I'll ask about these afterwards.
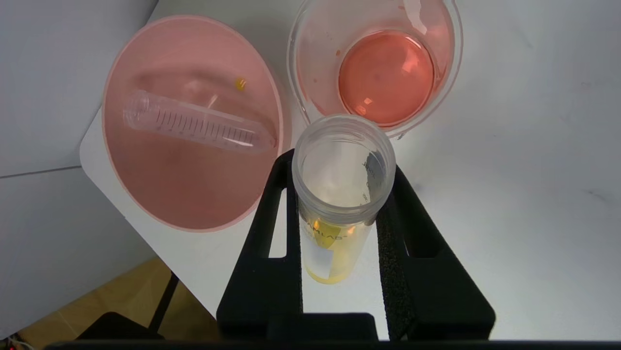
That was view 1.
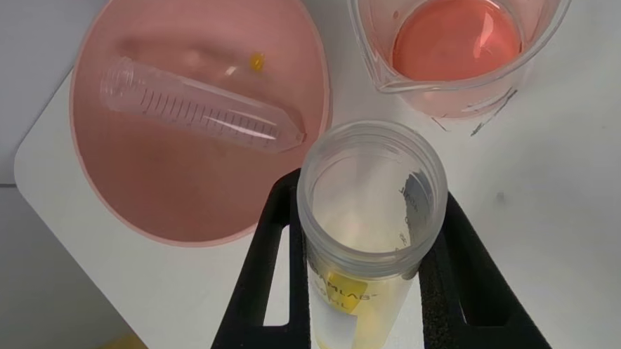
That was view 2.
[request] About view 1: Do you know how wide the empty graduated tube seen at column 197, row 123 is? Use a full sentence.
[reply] To grasp the empty graduated tube seen at column 197, row 123, the gripper must open about 29 mm.
